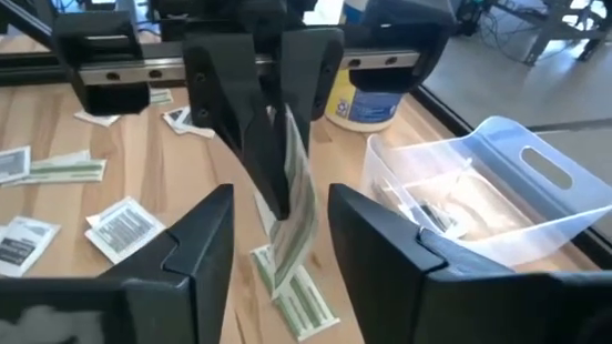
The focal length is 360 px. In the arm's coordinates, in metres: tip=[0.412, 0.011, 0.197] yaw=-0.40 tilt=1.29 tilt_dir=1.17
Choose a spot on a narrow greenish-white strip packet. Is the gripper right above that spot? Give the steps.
Narrow greenish-white strip packet: at (293, 222)
Spot straight below the gripper: below the image
Offset right in the image ≈ 0.004 m
Offset up in the image ≈ 0.014 m
Image right, in the arm's axes = (cos(yaw), sin(yaw)) = (cos(-0.40), sin(-0.40)) = (0.921, -0.389)
Image up, in the arm's axes = (-sin(yaw), cos(yaw)) = (0.389, 0.921)
Move = offset right * image right + offset up * image up = 0.004 * (0.921, -0.389) + 0.014 * (0.389, 0.921) = (0.009, 0.011) m
Goal = tip + move = (0.412, 0.011) + (0.009, 0.011) = (0.421, 0.022) m
Length of the move = sqrt(0.009^2 + 0.011^2) = 0.014 m
Lined up (within 0.02 m)? 0.014 < 0.02, so yes
